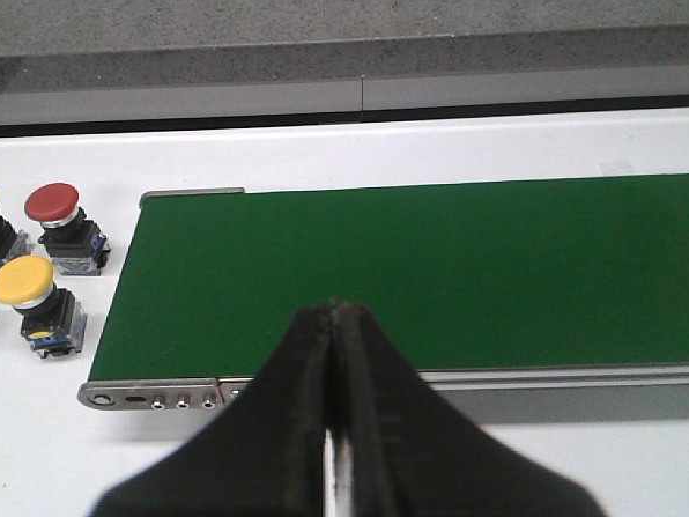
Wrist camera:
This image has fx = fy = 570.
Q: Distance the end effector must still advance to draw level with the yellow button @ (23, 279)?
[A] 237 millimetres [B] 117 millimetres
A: A
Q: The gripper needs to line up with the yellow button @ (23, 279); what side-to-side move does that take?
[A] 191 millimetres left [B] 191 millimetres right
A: A
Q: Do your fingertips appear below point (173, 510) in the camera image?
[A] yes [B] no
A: B
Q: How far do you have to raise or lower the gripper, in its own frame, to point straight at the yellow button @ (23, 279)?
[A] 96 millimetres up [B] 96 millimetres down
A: B
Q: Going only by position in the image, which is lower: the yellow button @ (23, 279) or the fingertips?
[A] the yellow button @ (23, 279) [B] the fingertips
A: B
